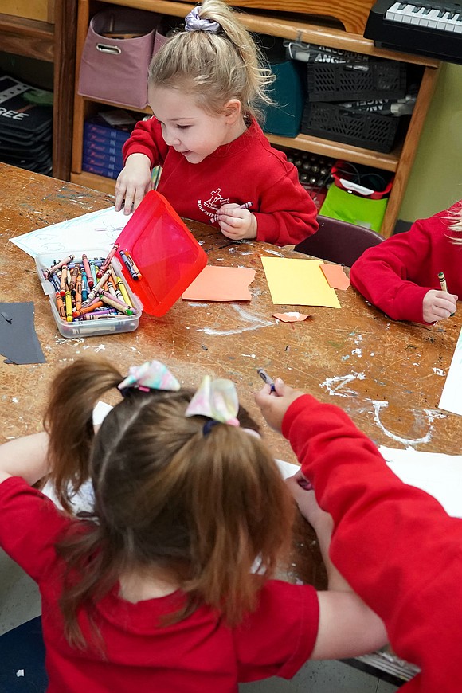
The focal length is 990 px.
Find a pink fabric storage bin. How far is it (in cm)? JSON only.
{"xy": [118, 56], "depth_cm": 286.9}
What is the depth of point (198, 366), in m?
1.697
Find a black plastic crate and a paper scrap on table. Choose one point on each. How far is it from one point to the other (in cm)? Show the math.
Black plastic crate: at (350, 126), depth ≈ 284.2 cm
Paper scrap on table: at (73, 232), depth ≈ 193.1 cm
Gap across the image ≈ 76.9 cm
Depth gap = 284.2 - 193.1 = 91.1 cm
Total distance = √(gap across the image² + depth gap²) = √(76.9² + 91.1²) = 119.2 cm
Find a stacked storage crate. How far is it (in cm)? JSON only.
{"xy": [354, 98], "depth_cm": 280.0}
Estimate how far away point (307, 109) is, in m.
2.872
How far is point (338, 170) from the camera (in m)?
2.956
